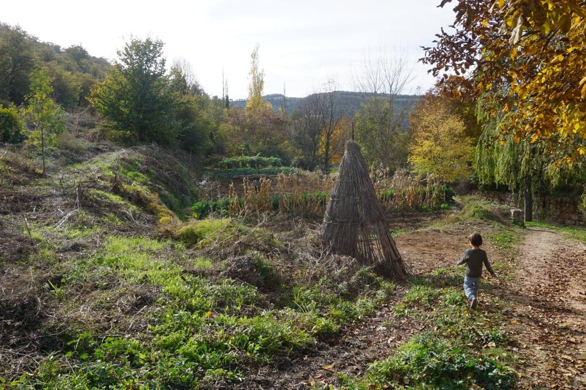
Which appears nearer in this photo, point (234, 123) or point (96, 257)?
point (96, 257)

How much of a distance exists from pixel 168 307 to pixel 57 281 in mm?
1467

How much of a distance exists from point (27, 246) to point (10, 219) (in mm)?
1669

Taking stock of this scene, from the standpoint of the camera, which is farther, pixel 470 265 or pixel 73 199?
pixel 73 199

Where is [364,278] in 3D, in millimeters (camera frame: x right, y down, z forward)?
(1176, 1383, 6245)

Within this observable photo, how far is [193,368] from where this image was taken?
10.8ft

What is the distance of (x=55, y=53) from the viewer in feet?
101

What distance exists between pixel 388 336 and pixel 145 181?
10070 mm

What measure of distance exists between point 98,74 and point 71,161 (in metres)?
25.5

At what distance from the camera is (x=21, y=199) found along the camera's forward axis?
7776 mm

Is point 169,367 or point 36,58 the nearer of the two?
point 169,367

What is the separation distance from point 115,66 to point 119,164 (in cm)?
790

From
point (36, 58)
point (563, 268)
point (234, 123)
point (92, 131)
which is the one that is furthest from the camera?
point (234, 123)

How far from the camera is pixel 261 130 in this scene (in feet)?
101

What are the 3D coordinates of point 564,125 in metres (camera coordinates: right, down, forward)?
(3.30, -0.85, 4.51)

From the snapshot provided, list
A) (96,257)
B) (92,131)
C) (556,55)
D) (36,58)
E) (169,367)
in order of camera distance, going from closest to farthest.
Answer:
(169,367), (556,55), (96,257), (92,131), (36,58)

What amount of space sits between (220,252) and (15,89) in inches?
789

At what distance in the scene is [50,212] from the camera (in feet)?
24.3

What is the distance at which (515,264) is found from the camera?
8020 millimetres

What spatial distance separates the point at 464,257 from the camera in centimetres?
547

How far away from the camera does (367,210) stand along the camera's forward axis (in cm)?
679

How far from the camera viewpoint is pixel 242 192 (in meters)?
17.0

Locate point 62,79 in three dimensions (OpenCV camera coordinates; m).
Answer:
(-14.10, -7.08, 23.50)
